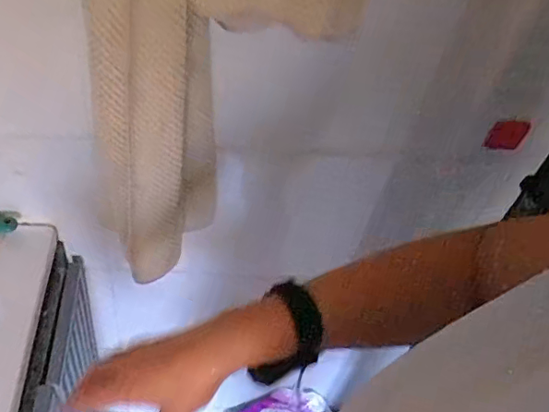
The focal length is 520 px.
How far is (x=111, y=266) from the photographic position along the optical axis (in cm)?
91.4

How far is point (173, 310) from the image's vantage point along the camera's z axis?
3.353ft

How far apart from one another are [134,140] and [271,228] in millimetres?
417

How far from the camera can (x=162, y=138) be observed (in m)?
0.576

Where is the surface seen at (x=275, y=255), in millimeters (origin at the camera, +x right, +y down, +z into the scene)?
(-1, 94, 987)

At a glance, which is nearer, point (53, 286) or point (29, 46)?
point (29, 46)

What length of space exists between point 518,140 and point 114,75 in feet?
1.783

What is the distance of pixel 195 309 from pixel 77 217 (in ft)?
1.067

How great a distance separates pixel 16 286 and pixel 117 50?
0.491m

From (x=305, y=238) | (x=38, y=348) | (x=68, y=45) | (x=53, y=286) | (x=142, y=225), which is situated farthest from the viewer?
(x=305, y=238)

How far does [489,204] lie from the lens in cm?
89.2

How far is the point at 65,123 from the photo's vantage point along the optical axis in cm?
67.8

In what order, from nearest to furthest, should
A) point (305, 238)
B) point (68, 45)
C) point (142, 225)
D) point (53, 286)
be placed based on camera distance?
point (68, 45) < point (142, 225) < point (53, 286) < point (305, 238)

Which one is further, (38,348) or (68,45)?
(38,348)

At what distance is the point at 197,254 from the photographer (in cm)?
94.8

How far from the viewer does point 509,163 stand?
81.4 cm

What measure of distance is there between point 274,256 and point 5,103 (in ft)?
1.761

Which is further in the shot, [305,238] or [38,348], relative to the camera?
[305,238]

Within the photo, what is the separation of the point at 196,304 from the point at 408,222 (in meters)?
0.421

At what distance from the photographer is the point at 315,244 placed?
3.227 feet

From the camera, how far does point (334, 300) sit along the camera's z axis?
1.424ft

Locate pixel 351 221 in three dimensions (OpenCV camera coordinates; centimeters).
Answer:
(12.7, 2.9, 93.7)

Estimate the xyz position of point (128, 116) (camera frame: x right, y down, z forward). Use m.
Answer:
(-0.156, -0.095, 0.552)
